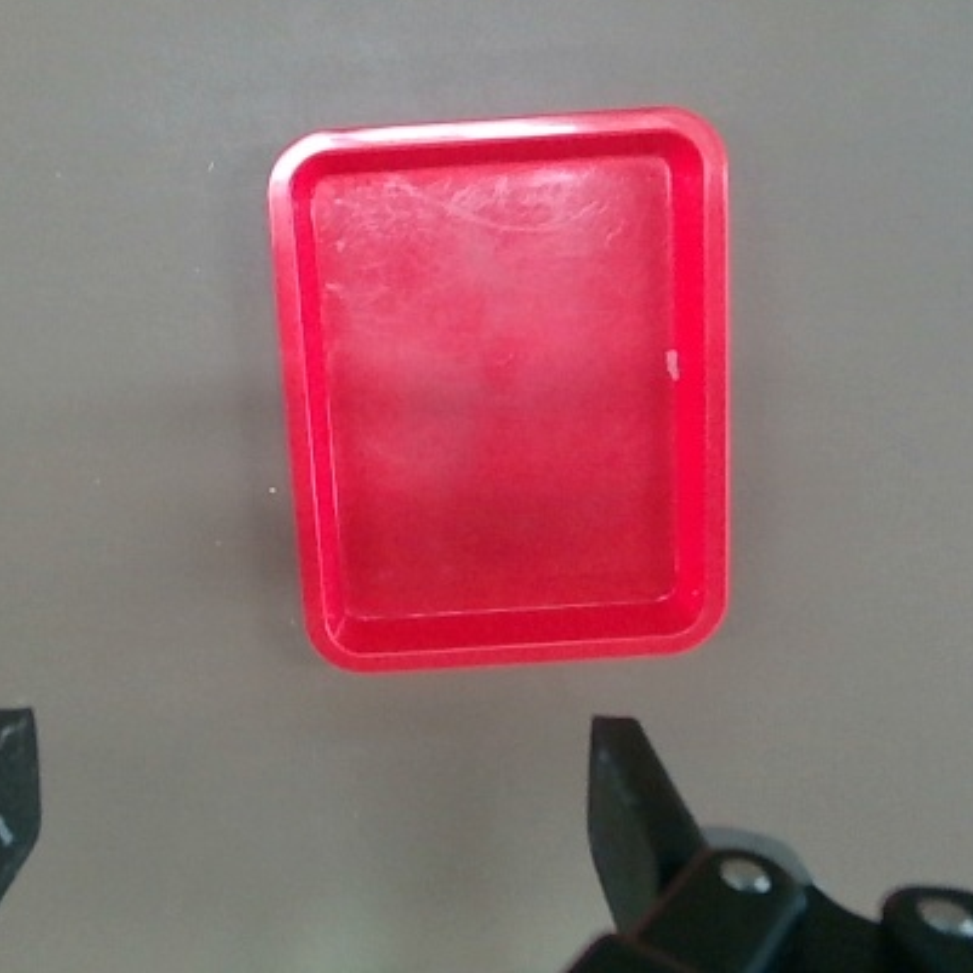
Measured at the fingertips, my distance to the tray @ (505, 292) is 44.0 cm.
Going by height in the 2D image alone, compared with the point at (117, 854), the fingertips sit higher.
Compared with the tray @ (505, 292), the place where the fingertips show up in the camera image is lower.
